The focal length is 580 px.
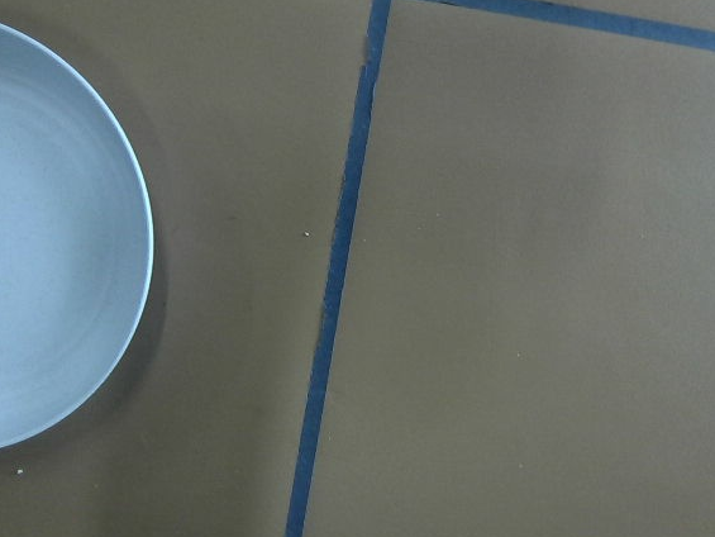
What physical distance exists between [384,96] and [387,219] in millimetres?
67

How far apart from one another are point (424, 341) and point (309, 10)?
19.3 centimetres

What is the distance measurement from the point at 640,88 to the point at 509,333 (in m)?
0.154

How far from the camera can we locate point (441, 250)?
0.327 metres

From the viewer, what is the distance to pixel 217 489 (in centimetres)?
33.8

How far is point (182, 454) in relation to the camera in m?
0.338

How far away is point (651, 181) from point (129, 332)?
11.64 inches

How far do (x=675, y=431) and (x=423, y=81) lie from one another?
0.245m

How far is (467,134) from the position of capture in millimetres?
323

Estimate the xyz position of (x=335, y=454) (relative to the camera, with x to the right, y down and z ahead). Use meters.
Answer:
(-0.012, 0.107, 0.335)

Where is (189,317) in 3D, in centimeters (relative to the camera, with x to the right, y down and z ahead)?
(-9.5, 2.8, 33.4)

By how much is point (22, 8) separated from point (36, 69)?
4.4cm

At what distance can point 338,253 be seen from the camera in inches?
12.97

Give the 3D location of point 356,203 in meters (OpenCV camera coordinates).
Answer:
(-0.001, -0.036, 0.327)

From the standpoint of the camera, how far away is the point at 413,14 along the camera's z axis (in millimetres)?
321

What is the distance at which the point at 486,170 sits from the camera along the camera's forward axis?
0.324m

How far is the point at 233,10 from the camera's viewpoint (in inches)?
12.74

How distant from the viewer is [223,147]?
32.8 cm
